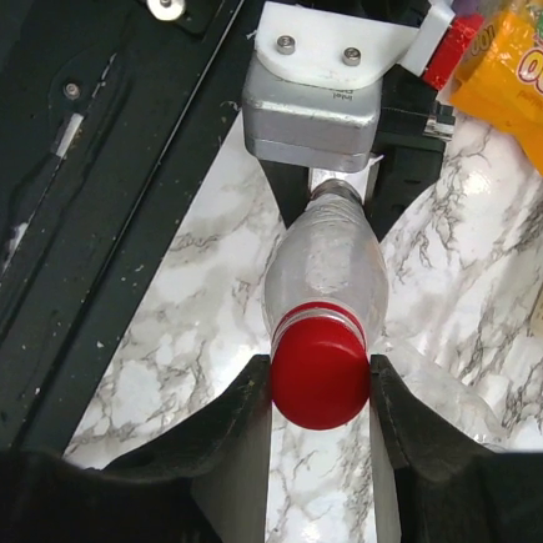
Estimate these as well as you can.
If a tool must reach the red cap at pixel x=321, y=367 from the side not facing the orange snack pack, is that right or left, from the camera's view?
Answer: left
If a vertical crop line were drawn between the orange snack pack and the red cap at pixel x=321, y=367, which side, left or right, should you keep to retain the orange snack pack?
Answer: right
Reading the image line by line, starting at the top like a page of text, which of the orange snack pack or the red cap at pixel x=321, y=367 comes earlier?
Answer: the orange snack pack
